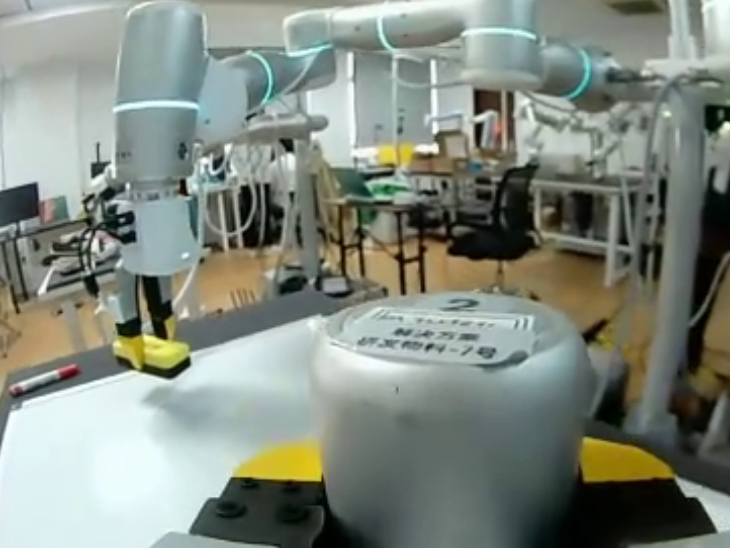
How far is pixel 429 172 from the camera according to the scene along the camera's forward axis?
14.140 feet

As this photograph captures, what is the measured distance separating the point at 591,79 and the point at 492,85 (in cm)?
27.4

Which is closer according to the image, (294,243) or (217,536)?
(217,536)

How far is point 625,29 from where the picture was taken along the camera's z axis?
11.785ft

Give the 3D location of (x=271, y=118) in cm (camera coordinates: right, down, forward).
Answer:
(-47.1, -72.8, 193.3)

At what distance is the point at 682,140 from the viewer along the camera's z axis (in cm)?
71.2

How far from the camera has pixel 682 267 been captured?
2.572 ft

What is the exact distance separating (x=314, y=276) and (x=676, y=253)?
6.334 feet

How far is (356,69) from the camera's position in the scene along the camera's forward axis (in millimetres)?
4833

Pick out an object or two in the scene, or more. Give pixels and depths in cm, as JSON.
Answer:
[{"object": "probe", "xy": [447, 466], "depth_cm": 6.2}]

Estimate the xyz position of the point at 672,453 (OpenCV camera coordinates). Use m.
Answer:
(0.277, 0.178, 0.301)

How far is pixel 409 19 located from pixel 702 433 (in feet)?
4.042

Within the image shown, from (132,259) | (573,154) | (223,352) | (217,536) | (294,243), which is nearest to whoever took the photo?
(217,536)

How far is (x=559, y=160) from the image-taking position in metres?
3.578

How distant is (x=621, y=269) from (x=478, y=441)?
343.5cm

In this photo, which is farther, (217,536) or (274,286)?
(274,286)

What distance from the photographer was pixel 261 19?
3945 mm

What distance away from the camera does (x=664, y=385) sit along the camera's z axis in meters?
0.879
